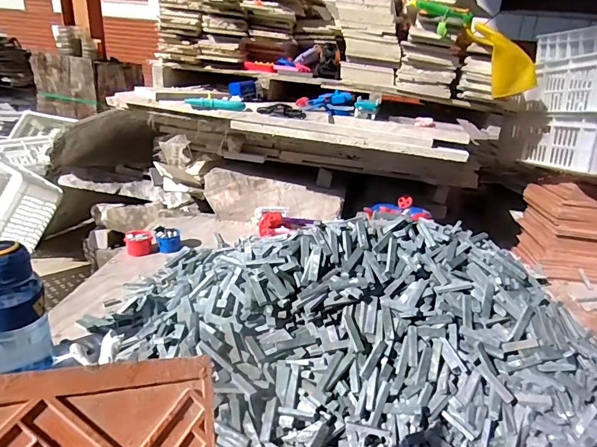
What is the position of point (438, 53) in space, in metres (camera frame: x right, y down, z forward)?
(0.360, -0.436, 1.004)

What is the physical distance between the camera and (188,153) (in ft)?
4.306

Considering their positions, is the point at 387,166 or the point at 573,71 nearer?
the point at 573,71

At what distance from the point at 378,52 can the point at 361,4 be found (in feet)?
0.406

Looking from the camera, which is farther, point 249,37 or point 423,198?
point 423,198

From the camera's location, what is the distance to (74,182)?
1.512m

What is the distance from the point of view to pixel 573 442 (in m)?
0.594

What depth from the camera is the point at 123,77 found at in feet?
7.444

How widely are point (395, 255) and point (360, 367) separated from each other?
19.6cm

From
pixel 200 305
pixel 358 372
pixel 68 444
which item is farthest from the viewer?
pixel 200 305

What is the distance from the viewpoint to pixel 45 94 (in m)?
2.290

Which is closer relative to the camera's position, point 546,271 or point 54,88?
point 546,271

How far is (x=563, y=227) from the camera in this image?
3.654 ft

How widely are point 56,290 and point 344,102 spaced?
1.461 metres

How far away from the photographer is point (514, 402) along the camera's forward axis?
0.605 meters

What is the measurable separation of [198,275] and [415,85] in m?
0.735

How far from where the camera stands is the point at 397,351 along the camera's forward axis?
0.655 metres

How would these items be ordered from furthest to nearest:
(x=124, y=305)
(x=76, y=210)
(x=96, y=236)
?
(x=76, y=210)
(x=96, y=236)
(x=124, y=305)

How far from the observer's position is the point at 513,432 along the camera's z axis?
0.579 meters

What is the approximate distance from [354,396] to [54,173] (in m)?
1.366

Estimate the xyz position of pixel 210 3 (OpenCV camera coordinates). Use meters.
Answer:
(-0.240, -0.603, 1.111)

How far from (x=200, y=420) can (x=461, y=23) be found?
3.227 ft

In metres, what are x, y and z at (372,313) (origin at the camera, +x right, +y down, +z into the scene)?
(0.123, 0.148, 0.670)
